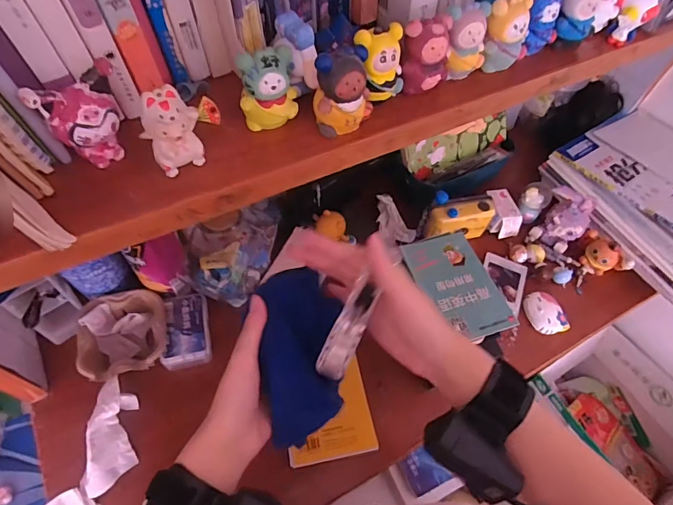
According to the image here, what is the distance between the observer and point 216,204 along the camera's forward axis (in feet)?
0.930

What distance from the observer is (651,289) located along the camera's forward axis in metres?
0.659

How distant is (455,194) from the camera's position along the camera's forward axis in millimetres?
747

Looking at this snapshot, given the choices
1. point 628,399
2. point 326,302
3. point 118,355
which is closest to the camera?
point 326,302

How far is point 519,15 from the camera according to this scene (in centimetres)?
33.2

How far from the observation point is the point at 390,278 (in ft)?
1.095

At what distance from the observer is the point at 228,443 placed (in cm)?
32.4

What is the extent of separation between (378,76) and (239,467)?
1.007 feet

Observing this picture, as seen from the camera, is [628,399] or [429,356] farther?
[628,399]

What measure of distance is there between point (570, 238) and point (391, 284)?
48.2 cm

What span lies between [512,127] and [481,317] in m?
0.495

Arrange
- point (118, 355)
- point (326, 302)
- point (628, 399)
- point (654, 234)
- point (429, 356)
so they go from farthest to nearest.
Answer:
point (628, 399) → point (654, 234) → point (118, 355) → point (326, 302) → point (429, 356)

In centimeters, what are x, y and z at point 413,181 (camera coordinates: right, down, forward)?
(12.4, -11.5, 70.1)

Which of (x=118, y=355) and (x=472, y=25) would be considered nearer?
(x=472, y=25)

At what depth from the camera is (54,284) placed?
1.682 ft

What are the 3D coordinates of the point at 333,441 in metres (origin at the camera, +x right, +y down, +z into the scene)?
(-0.004, 0.227, 0.521)

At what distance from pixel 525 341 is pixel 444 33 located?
0.472 meters

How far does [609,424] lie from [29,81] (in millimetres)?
1246

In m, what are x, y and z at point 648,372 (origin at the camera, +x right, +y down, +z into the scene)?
(0.704, 0.271, 0.979)

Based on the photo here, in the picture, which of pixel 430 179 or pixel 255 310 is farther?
pixel 430 179

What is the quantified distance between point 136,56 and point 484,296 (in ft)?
1.475

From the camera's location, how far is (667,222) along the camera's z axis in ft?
2.054

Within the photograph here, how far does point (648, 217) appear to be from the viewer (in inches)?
25.34
